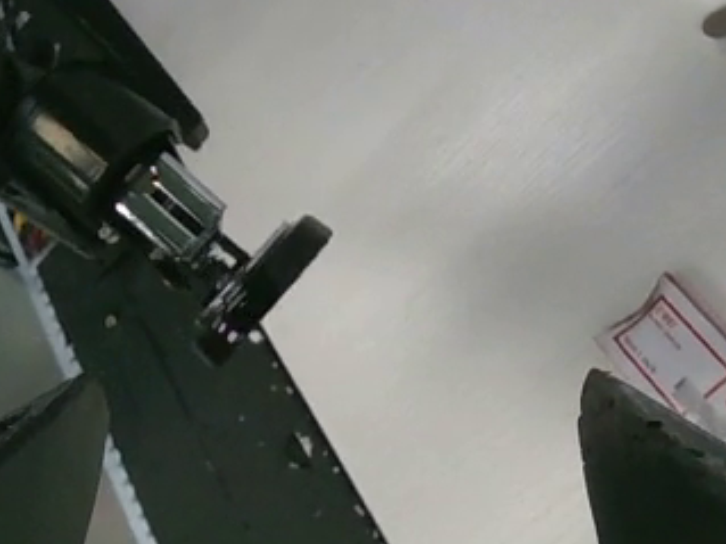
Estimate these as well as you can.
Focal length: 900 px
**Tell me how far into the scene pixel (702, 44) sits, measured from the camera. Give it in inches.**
~14.5 inches

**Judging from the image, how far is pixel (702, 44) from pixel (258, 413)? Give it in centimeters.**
~27.1 centimeters

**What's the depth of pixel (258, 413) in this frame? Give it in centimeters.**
~45.8 centimeters

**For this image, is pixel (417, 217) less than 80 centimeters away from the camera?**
yes

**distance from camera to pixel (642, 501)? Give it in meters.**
~0.117 meters

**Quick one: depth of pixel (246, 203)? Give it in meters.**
~0.486 meters

